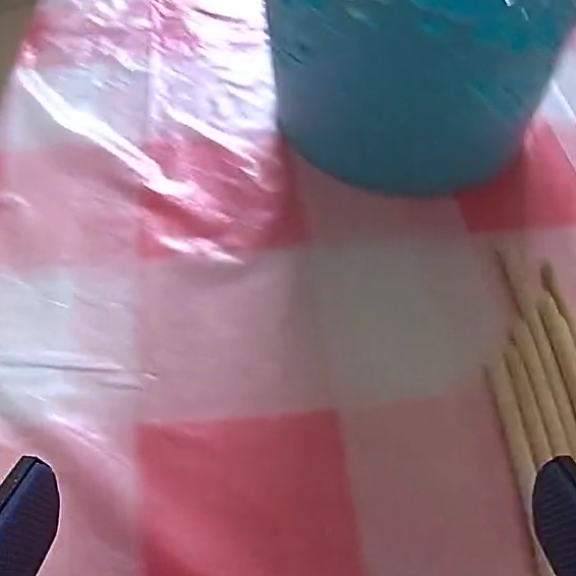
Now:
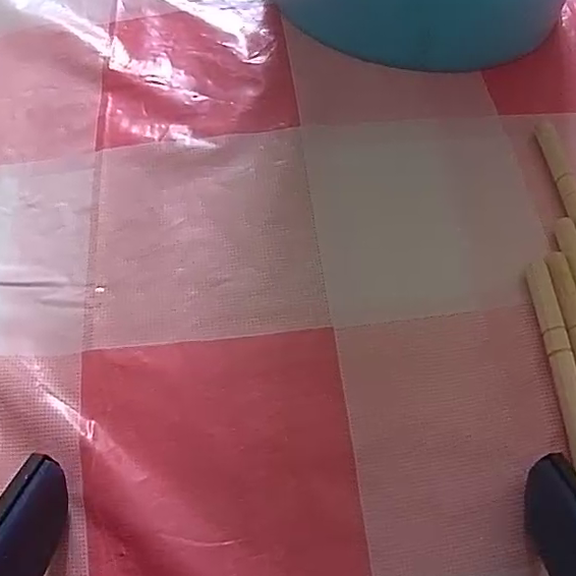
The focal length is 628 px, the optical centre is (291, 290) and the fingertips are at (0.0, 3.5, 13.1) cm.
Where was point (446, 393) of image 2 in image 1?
[427, 457]
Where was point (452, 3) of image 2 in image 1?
[432, 144]
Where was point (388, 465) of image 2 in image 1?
[383, 512]
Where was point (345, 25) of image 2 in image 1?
[344, 159]
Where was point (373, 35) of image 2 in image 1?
[367, 167]
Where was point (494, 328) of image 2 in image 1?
[465, 406]
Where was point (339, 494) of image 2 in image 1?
[344, 534]
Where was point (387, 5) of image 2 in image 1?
[380, 145]
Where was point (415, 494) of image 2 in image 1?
[405, 533]
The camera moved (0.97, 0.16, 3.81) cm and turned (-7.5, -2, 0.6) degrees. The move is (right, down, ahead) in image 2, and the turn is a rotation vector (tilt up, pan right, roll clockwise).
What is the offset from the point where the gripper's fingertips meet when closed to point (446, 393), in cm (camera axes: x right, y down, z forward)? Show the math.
Match in image 1: (427, 457)
Lens distortion: too large to triangulate
Estimated depth ≈ 12.6 cm
Right of the camera = (x - centre x) × depth / focal length = (446 - 291) × 12.6 / 628 = 3.1 cm
Down from the camera = (y - centre y) × depth / focal length = (393 - 290) × 12.6 / 628 = 2.1 cm
From the fingertips = (right, down, depth) - fingertips = (3.1, 2.1, 12.6) - (0.0, 3.5, 13.1) = (3.1, -1.4, -0.5) cm
Between the fingers? maybe
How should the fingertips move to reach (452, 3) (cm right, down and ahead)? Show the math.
Match in image 1: (432, 144)
Lens distortion: too large to triangulate
Estimated depth ≈ 14.6 cm
Right of the camera ≈ 4.1 cm
Down from the camera ≈ -7.4 cm
From the fingertips = (right, down, depth) - fingertips = (4.1, -7.4, 14.6) - (0.0, 3.5, 13.1) = (4.1, -10.9, 1.5) cm
Between the fingers? no
